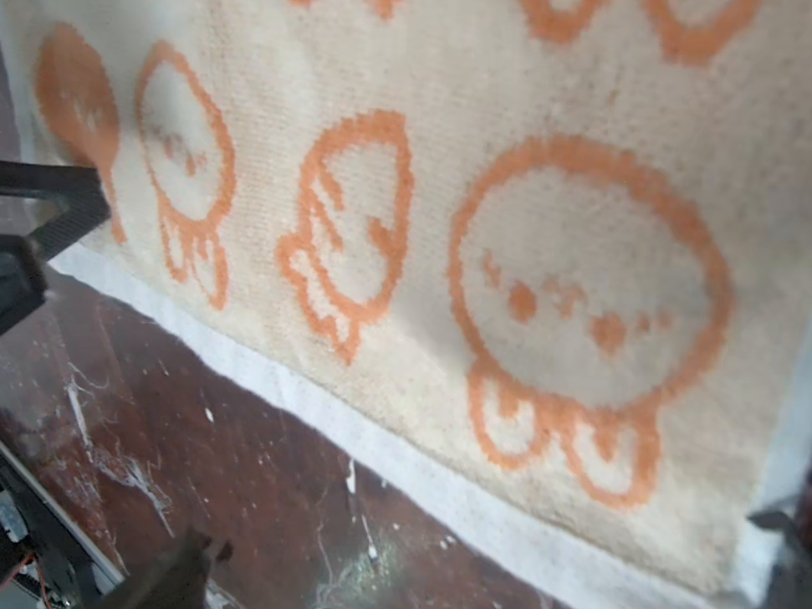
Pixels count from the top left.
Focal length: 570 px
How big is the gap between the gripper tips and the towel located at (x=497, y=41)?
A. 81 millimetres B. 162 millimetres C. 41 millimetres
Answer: A. 81 millimetres
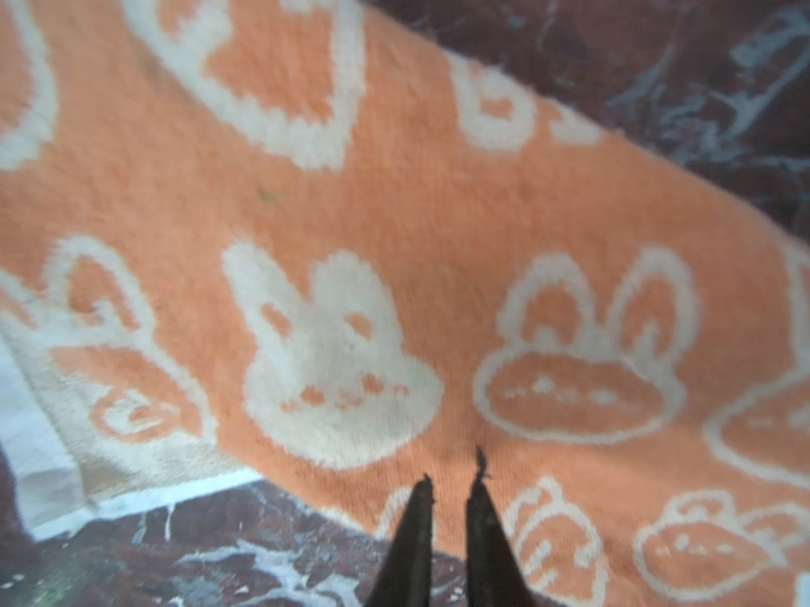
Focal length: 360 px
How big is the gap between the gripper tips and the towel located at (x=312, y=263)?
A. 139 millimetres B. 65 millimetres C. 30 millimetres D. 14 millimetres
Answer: B. 65 millimetres
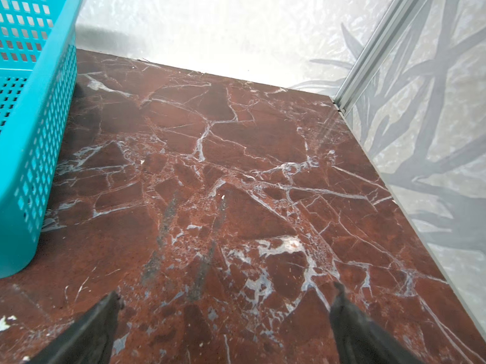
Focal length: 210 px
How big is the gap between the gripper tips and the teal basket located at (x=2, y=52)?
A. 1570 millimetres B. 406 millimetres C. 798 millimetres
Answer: B. 406 millimetres
